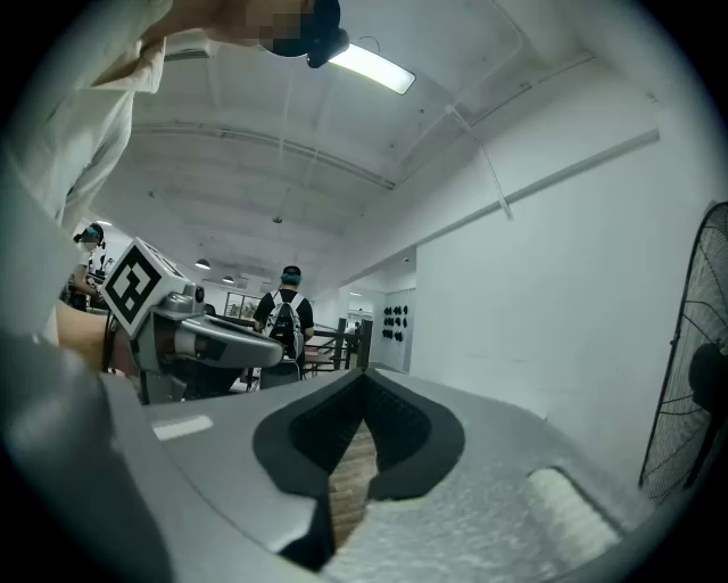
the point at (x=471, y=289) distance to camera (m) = 1.2
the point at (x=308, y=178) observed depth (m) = 2.5
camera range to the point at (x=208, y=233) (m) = 4.1
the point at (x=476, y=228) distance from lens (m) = 1.2
